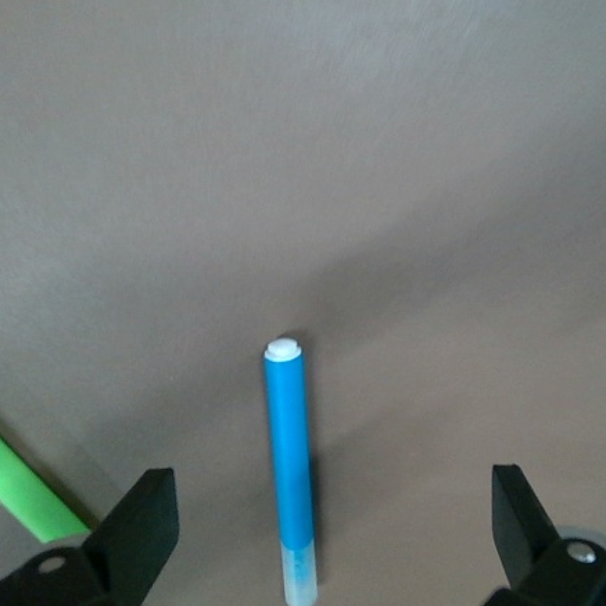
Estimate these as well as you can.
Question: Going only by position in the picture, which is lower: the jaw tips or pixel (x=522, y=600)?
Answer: pixel (x=522, y=600)

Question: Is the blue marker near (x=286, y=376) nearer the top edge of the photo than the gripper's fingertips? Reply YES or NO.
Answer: YES

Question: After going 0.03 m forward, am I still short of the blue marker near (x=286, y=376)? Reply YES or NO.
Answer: YES

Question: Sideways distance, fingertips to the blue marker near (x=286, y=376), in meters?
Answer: left: 0.023 m

